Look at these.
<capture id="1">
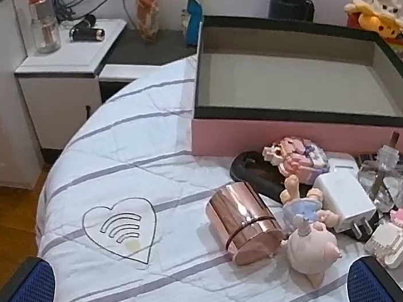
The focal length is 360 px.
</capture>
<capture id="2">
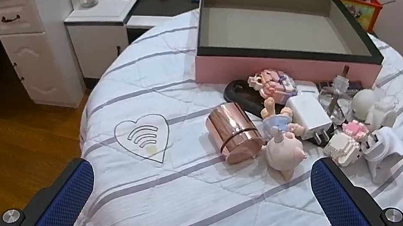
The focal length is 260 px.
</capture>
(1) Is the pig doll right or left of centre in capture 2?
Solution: right
